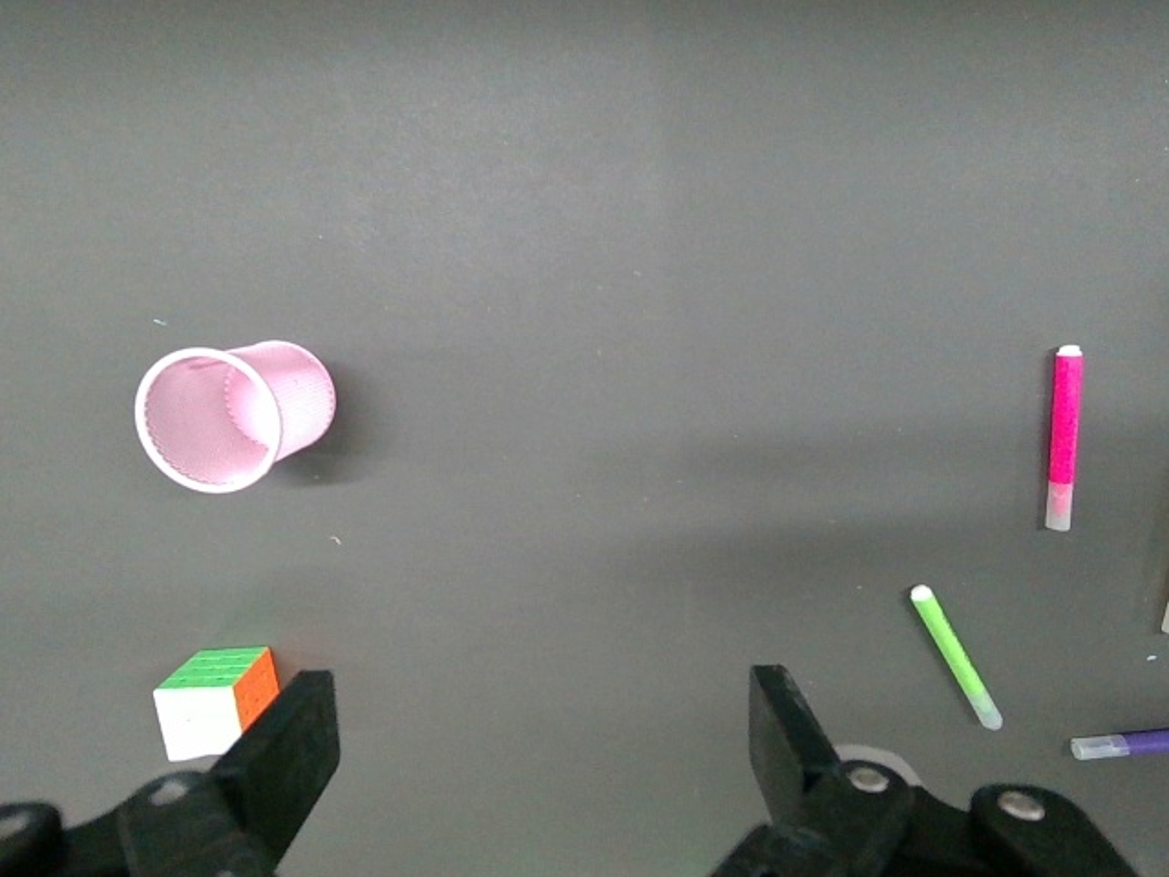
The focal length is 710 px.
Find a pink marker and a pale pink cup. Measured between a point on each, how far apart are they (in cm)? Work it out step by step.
Pink marker: at (1063, 435), depth ≈ 49.3 cm
Pale pink cup: at (229, 415), depth ≈ 50.6 cm
Difference across the image ≈ 59.2 cm
Depth difference = 50.6 - 49.3 = 1.3 cm
Straight-line distance = √(difference across the image² + depth difference²) = √(59.2² + 1.3²) = 59.2 cm
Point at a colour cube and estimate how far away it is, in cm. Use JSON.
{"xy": [214, 698], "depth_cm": 51.1}
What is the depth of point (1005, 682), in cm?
54.3
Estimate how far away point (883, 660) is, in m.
0.544
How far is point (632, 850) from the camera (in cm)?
59.0
